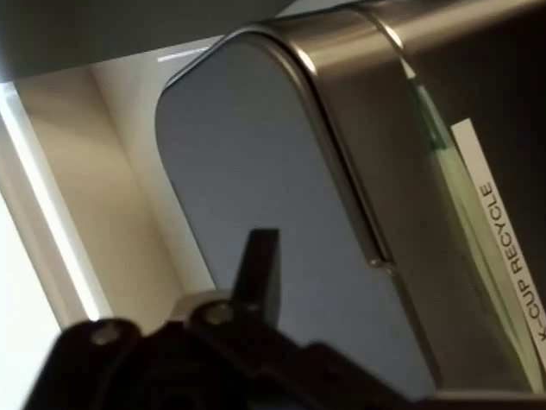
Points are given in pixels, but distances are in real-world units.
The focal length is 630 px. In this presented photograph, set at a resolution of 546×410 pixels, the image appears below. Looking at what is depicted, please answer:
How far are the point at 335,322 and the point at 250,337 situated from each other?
0.438 ft

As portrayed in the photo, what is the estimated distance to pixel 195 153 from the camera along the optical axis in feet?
0.902

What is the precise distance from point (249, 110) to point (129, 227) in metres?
0.686

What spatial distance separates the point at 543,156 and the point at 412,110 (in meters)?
0.081

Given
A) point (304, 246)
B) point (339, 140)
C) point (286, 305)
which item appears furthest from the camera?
point (286, 305)

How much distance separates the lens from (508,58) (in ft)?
0.900

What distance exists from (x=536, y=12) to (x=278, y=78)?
0.161 meters

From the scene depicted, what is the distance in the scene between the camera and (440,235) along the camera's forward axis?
227mm

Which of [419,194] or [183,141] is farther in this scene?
[183,141]

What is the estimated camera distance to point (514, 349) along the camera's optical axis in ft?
0.772

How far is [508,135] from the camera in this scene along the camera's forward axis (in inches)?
10.27

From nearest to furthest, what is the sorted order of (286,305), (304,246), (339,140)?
(339,140) < (304,246) < (286,305)

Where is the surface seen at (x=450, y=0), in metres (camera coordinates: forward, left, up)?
(0.274, -0.079, 0.091)

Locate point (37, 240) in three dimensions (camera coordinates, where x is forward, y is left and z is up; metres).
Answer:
(0.911, 0.324, -0.048)

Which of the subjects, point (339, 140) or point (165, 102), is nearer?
point (339, 140)

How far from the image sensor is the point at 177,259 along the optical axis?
89.7 centimetres

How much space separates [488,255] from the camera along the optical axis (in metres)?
0.238

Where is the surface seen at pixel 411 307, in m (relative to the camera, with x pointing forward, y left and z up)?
(0.211, -0.047, -0.035)

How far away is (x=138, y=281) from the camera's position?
886mm

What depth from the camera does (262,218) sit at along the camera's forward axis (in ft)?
0.829

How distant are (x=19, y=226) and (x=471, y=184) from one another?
2.592 feet

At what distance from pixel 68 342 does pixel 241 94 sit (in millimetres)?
143

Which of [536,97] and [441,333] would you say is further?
[536,97]
